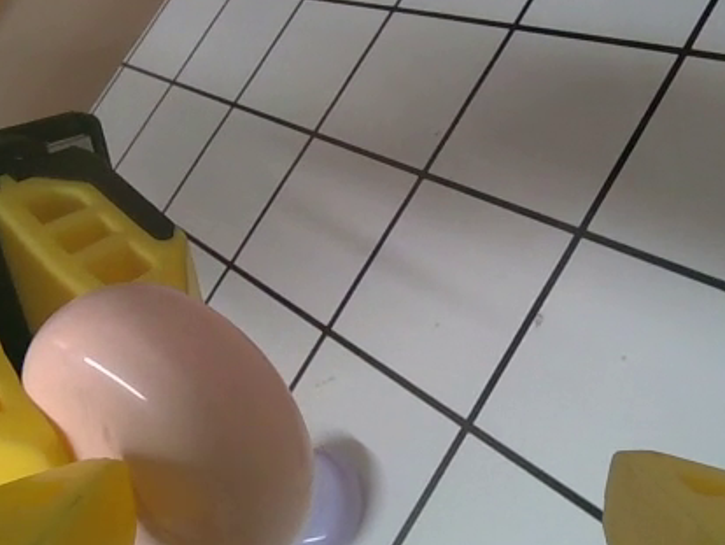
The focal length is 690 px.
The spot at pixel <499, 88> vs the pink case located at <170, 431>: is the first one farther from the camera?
Yes.
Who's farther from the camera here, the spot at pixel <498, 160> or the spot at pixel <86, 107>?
The spot at pixel <86, 107>.
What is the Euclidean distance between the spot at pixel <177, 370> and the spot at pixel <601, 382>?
22.9 cm.
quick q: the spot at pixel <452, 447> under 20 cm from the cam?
No.
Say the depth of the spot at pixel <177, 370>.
9.0 cm.
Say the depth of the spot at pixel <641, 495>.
8.4 cm.
